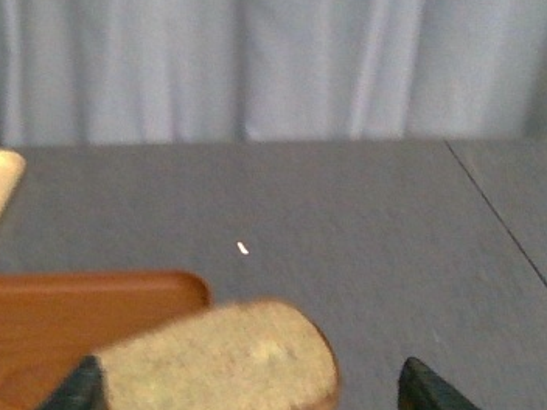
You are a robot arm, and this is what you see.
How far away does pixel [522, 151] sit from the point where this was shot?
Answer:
0.736 meters
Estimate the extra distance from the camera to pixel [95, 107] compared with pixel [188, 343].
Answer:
0.284 meters
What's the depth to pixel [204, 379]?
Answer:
0.373 meters
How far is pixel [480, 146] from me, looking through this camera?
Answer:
0.739 meters
